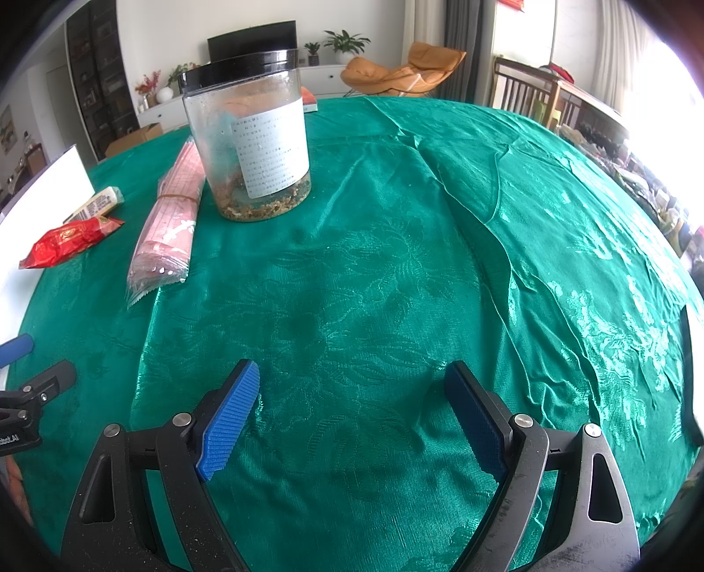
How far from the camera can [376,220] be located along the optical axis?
0.183 m

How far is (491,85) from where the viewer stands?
153.3 centimetres

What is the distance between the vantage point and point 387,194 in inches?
7.99

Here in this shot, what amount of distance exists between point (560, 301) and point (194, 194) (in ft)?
0.924

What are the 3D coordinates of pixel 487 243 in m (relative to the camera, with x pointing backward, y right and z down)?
(-0.160, 0.092, -0.031)

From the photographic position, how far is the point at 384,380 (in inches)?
4.52

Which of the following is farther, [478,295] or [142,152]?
[142,152]

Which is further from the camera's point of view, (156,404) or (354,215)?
(354,215)

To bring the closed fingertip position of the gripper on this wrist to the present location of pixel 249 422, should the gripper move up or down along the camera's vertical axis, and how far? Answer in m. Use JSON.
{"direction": "down", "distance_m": 0.020}

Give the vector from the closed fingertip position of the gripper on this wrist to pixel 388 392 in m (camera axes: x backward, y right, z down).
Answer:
(0.018, 0.017, 0.007)

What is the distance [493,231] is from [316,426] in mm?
171

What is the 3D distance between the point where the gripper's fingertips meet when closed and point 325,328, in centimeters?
2.2

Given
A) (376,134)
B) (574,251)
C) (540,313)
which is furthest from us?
(376,134)

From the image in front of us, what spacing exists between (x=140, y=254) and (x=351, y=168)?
0.188 metres

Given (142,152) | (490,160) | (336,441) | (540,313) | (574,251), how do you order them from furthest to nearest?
(142,152) > (490,160) > (574,251) > (540,313) > (336,441)

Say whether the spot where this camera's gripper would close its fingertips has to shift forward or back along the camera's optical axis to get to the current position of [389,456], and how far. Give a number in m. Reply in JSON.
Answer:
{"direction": "back", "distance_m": 0.035}

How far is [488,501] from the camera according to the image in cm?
7.6

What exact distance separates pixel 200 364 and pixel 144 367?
0.130 ft

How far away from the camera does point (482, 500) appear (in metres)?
0.077

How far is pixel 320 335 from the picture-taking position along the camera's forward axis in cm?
13.0

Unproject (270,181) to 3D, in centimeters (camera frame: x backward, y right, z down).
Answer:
(-16.9, -5.2, -7.5)

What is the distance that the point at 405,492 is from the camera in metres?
0.084

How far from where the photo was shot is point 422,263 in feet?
0.516

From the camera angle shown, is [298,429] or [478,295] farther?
[478,295]

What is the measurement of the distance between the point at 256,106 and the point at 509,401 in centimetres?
20.8

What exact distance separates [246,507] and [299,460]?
0.108 feet

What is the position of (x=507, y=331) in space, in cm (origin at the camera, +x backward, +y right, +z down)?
(-12.5, 8.4, 2.1)
